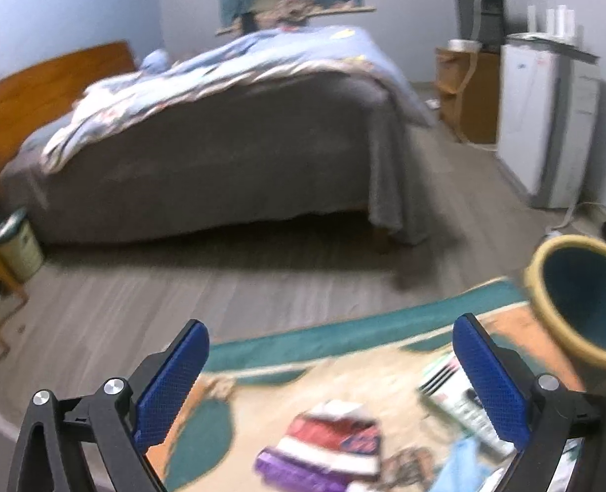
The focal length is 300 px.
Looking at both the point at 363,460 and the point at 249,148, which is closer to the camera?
the point at 363,460

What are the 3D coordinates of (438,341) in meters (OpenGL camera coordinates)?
(0.159, -0.116, -0.325)

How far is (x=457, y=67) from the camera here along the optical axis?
3.785 feet

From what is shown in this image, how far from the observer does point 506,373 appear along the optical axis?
2.63 inches

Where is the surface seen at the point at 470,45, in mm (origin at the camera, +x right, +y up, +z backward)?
(782, 967, -1056)

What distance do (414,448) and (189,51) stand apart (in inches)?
96.93

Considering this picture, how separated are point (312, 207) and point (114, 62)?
2529mm

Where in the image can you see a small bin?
(19,246)

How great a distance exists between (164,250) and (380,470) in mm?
968

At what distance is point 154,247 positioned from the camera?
3.341ft

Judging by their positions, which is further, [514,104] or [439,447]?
[514,104]

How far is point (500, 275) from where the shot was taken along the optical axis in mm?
667

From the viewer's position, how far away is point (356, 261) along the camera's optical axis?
811 millimetres

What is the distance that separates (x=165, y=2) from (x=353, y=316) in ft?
12.320

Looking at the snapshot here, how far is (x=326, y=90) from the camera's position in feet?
1.975

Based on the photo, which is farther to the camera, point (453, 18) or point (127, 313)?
point (453, 18)

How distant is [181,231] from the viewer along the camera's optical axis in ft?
2.952

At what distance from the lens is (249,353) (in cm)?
35.9
